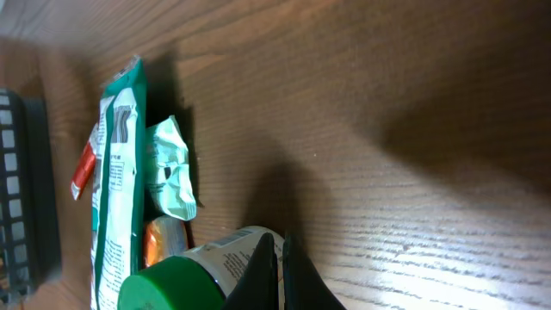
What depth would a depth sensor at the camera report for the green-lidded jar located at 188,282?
Approx. 11.5 centimeters.
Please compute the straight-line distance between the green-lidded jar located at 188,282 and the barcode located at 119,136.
Approx. 15.8 centimeters.
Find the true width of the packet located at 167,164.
Approx. 3.6 centimeters.
